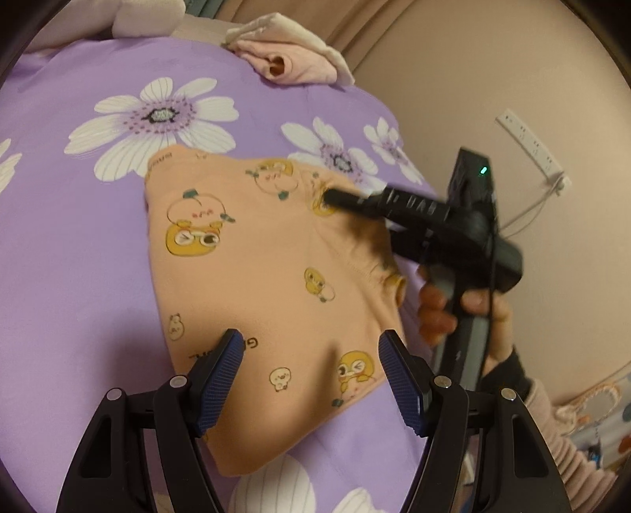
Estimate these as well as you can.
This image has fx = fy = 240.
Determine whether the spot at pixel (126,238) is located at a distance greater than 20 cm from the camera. nope
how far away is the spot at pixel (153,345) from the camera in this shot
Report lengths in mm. It's 115 mm away.
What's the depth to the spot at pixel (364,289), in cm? Somewhere near 19.8 cm.
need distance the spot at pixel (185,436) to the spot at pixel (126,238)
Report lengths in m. Somewhere around 0.149 m.
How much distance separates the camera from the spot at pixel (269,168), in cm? The depth is 19.7 cm.
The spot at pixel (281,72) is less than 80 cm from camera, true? yep
